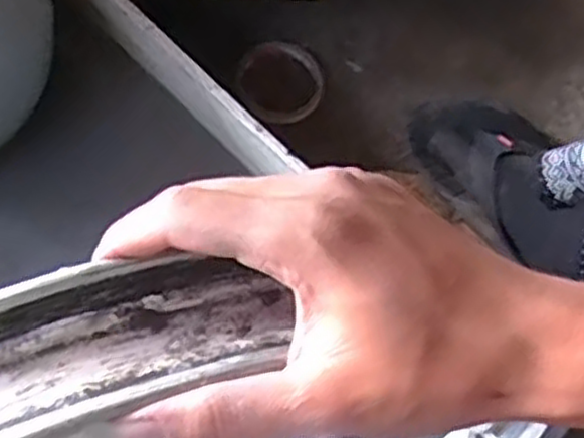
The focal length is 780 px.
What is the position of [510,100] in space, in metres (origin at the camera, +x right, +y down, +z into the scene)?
(0.214, -0.116, 0.771)

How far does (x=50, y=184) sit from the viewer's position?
2.281 feet

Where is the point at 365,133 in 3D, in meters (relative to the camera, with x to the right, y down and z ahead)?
(0.072, -0.084, 0.773)

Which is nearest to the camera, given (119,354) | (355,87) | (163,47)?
(119,354)

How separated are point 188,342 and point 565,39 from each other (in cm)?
65.3

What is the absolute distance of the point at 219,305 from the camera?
0.258 meters

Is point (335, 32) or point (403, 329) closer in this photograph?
point (403, 329)

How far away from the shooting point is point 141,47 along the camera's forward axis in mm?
703

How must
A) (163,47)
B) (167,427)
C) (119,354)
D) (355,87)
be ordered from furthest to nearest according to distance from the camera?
(355,87) → (163,47) → (119,354) → (167,427)

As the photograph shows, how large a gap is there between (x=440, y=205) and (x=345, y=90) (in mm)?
152

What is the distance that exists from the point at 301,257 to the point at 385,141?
0.549m

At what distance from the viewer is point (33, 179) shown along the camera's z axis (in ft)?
2.272

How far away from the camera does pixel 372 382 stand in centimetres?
21.8

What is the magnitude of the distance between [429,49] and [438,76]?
0.028m

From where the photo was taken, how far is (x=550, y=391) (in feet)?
0.729

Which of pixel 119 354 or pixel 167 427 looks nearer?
pixel 167 427

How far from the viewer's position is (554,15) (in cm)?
79.1

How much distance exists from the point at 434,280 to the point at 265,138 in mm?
421

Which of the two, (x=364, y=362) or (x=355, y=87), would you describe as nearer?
(x=364, y=362)

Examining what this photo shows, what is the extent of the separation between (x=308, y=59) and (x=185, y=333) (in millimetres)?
574

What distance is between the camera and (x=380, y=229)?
225 millimetres

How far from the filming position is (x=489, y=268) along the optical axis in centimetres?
23.7

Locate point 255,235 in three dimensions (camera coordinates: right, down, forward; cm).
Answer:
(-1.0, 0.5, 22.4)
